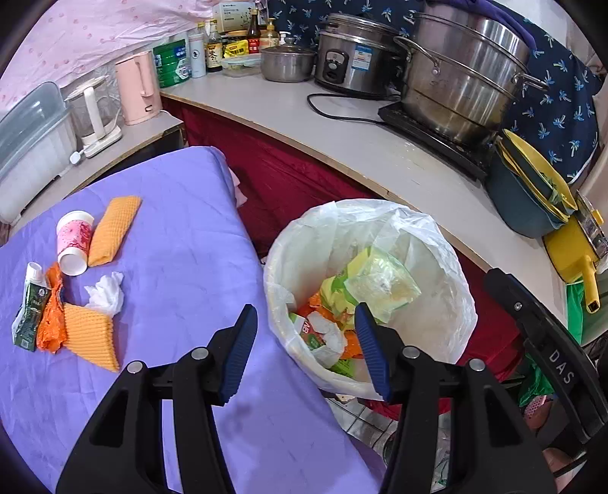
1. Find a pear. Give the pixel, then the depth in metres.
Not found.
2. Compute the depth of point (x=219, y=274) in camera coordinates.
Around 0.268 meters.
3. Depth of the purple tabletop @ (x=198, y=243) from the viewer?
Around 0.289 meters.
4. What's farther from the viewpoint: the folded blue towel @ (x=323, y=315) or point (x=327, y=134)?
No folded blue towel in this image.
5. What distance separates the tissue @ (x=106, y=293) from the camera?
Around 0.196 meters.
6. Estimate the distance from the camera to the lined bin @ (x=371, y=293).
Around 0.270 meters.
